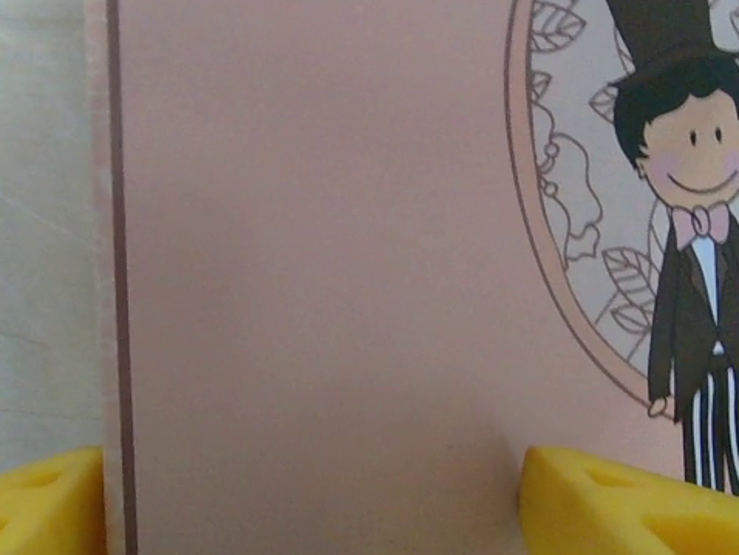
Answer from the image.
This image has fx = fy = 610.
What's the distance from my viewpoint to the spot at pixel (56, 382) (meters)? 0.146
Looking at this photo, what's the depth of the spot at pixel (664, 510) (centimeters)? 7.5
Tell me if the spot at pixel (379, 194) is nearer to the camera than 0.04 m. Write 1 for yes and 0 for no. 0
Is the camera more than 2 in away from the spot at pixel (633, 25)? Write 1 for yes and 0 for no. 1
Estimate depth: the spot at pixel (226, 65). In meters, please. 0.086
